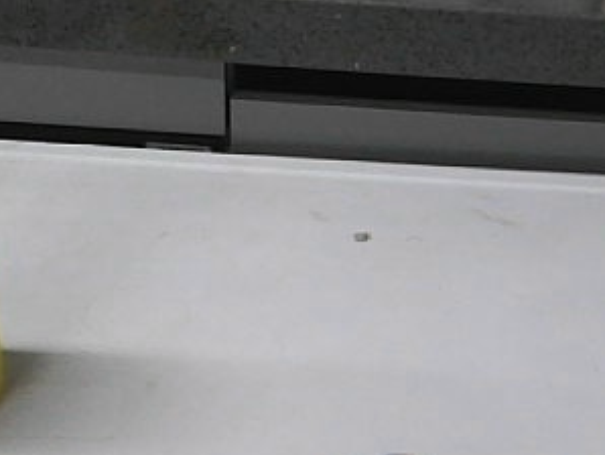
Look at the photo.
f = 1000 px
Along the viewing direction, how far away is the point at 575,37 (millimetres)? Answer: 534 millimetres
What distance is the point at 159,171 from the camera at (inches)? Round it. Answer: 22 inches
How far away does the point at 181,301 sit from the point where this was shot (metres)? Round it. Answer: 0.45 metres
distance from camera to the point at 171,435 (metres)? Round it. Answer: 0.37 metres
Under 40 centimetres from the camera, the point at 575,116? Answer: nope
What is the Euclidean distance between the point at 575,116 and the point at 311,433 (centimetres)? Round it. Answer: 29 centimetres
